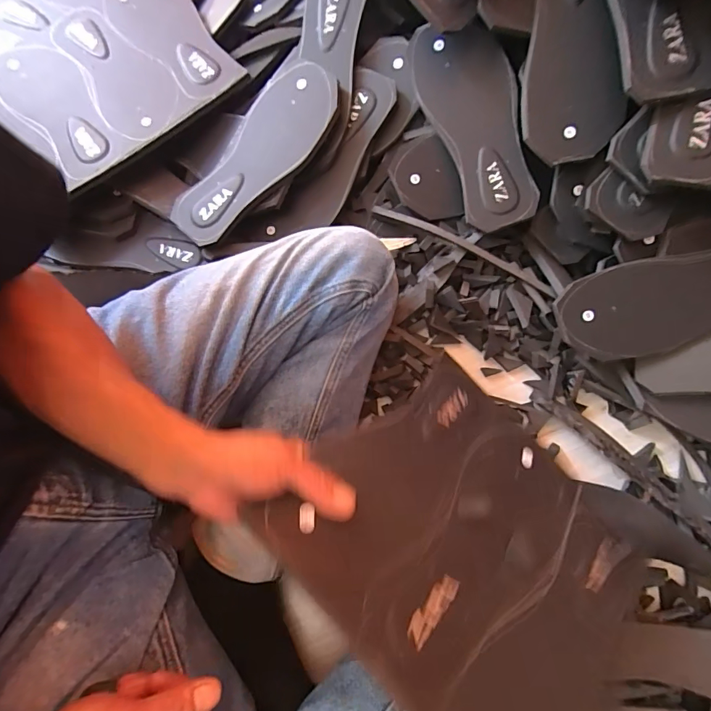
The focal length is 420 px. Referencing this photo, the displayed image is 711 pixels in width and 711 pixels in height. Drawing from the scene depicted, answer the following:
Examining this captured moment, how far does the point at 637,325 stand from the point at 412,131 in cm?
33.8

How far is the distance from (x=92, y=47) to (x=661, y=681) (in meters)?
0.958

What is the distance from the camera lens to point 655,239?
44.1 cm

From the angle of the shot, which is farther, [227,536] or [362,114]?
[362,114]

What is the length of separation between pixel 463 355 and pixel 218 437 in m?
0.321

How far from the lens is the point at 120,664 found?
1.046 feet

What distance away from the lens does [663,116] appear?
1.309 feet

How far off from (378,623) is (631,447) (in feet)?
1.277

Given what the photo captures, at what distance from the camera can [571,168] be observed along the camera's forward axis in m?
0.459

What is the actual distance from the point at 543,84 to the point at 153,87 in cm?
45.7

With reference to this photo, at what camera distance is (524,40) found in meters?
0.443

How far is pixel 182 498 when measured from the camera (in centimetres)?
30.0

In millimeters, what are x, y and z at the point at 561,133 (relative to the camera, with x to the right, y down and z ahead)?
(219, -236, 442)

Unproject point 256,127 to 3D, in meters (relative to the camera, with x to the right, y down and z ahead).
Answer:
(-0.119, -0.275, 0.501)

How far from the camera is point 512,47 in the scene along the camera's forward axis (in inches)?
17.77

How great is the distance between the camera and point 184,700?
10.21 inches

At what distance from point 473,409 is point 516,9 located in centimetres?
42.2

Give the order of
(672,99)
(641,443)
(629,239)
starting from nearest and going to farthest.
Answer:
(672,99) < (629,239) < (641,443)

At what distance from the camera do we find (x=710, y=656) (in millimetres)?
378

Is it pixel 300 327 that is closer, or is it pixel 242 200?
pixel 300 327

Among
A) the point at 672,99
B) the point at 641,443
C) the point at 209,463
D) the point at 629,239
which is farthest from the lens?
the point at 641,443

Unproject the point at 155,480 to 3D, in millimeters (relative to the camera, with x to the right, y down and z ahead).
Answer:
(-143, 90, 298)

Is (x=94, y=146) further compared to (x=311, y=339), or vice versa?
(x=94, y=146)
